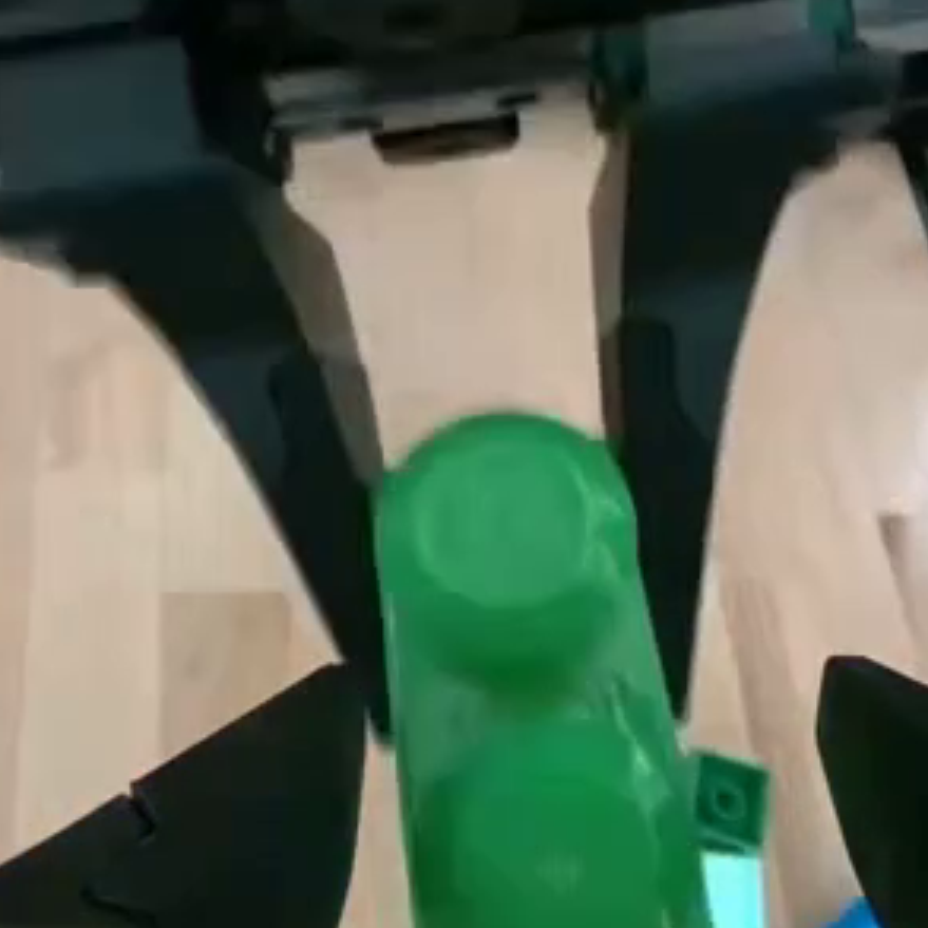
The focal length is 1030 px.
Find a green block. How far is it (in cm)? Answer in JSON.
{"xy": [543, 768], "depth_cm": 9.3}
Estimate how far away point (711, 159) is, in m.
0.106
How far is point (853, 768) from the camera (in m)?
0.097
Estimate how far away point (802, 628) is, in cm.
45.5
